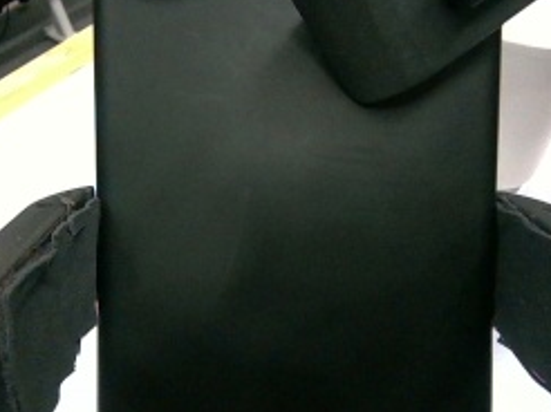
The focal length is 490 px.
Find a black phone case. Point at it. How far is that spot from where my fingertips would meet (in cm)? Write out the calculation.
Where the fingertips would meet: at (285, 234), depth ≈ 11.4 cm
Black phone case: at (299, 233), depth ≈ 8.1 cm
Forward = object depth - fingertip depth = 8.1 - 11.4 = -3.3 cm
Right of the fingertips ≈ 0.0 cm
Down from the fingertips ≈ -0.2 cm
Distance = √(forward² + right² + down²) = √((-3.3)² + 0.0² + (-0.2)²) = 3.3 cm
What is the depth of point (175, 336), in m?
0.083
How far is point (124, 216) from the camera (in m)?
0.084
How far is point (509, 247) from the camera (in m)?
0.081
